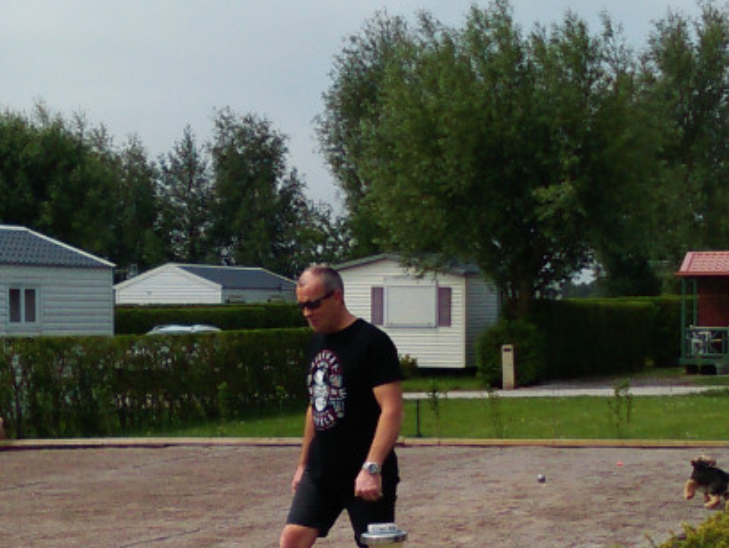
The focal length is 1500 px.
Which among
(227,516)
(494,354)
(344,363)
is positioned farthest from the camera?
(494,354)

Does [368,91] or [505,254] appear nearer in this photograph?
[505,254]

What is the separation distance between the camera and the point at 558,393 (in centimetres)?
2790

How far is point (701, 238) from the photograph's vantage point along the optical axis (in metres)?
53.6

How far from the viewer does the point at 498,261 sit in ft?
106

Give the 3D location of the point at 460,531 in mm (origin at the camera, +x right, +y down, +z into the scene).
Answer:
(653, 1740, 10062)

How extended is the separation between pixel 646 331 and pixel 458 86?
11514 mm

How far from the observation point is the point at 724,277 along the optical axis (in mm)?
36581

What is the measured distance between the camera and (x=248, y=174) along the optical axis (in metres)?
72.1

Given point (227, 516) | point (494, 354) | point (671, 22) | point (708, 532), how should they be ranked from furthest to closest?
1. point (671, 22)
2. point (494, 354)
3. point (227, 516)
4. point (708, 532)

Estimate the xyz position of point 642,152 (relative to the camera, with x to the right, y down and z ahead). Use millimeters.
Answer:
(5887, -2553, 31910)

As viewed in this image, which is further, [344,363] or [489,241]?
[489,241]

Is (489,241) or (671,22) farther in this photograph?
(671,22)

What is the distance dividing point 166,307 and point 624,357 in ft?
40.3

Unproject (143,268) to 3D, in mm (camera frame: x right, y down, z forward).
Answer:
(-10222, -231, 69249)

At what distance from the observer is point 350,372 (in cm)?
585

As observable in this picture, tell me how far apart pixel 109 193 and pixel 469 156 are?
77.8 feet

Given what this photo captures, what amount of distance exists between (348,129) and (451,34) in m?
24.6

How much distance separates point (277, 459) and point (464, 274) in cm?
2019

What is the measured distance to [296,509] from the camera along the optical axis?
592 centimetres

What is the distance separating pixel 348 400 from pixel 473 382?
89.1 ft

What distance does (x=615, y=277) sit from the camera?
54.6 meters

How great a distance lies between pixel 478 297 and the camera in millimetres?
36233
